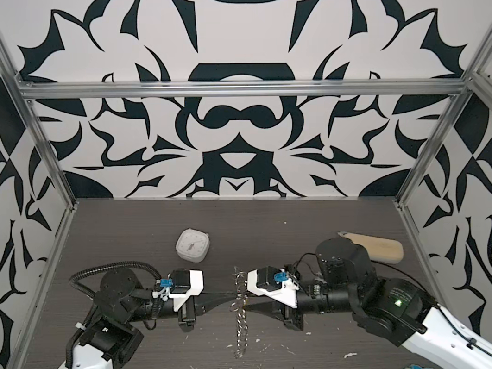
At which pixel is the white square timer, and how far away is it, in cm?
(192, 245), 106.8 cm
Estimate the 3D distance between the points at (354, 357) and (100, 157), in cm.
95.3
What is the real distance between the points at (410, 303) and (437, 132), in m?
0.792
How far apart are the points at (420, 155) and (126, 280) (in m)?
1.033
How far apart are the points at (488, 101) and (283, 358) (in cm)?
80.0
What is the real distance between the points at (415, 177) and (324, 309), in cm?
84.1
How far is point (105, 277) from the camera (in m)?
0.547
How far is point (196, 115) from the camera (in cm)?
103.0
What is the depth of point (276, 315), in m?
0.573
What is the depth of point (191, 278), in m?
0.532
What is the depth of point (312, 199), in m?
1.258
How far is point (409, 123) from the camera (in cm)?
105.1
